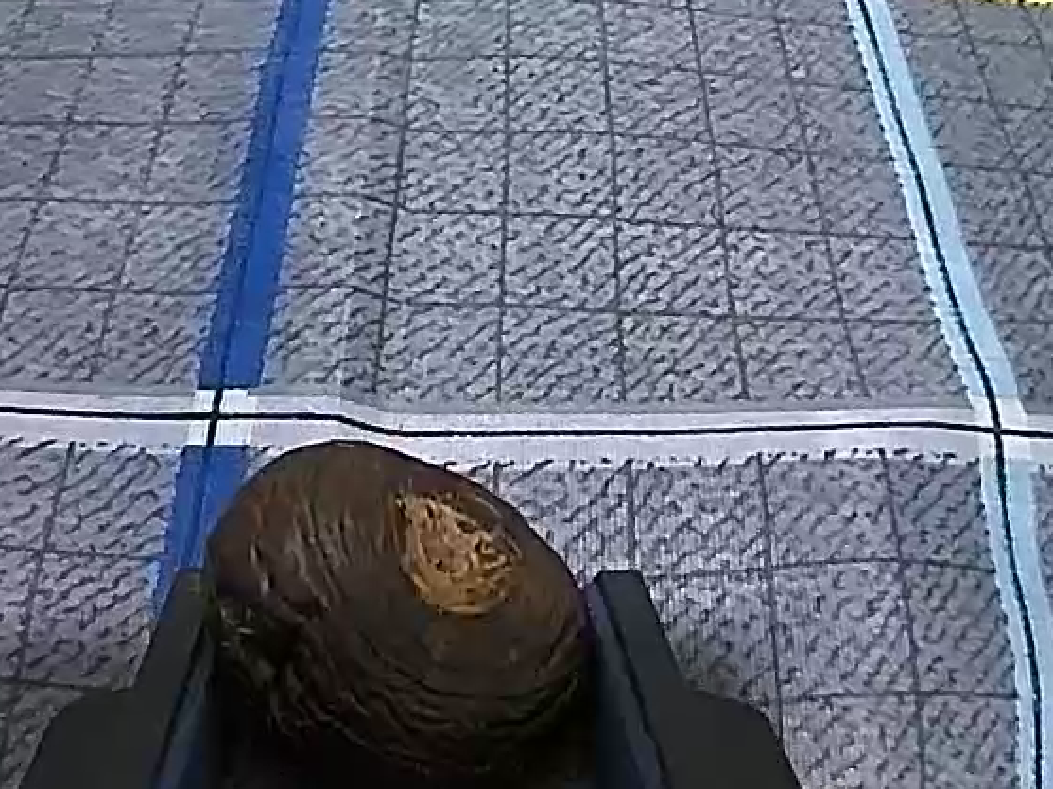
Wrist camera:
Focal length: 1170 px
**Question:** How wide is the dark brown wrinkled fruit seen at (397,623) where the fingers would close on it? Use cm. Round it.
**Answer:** 4

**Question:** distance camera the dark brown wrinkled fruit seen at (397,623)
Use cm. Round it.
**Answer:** 10

